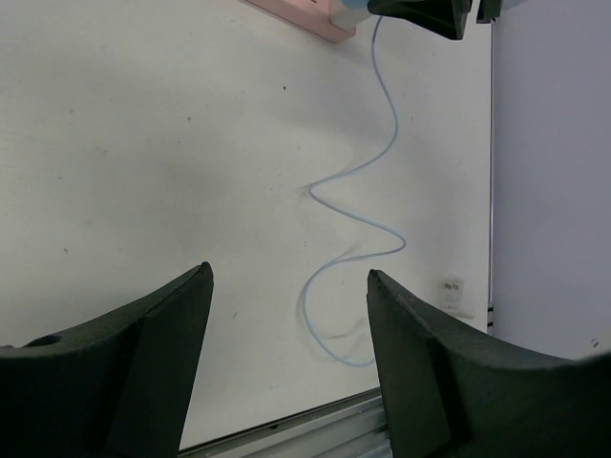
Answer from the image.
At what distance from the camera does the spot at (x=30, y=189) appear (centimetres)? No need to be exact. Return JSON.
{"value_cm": 25}
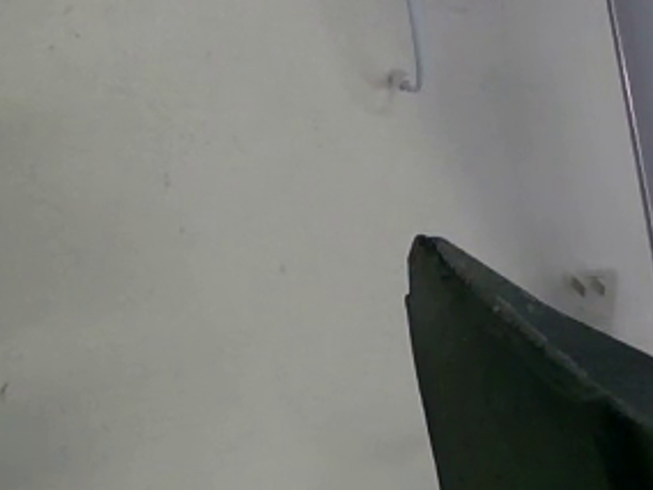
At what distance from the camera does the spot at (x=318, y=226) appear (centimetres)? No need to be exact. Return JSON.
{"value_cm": 43}
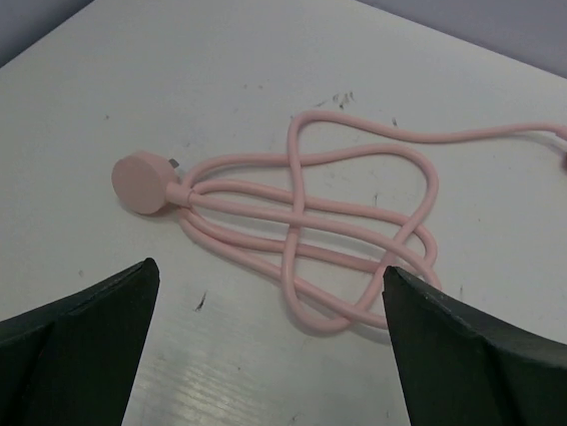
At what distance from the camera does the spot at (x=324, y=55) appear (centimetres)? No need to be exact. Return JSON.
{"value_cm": 39}
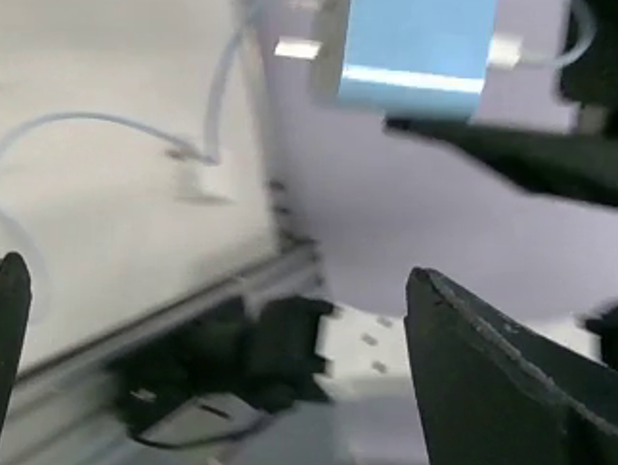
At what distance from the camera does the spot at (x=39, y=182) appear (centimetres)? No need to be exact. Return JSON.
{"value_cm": 54}
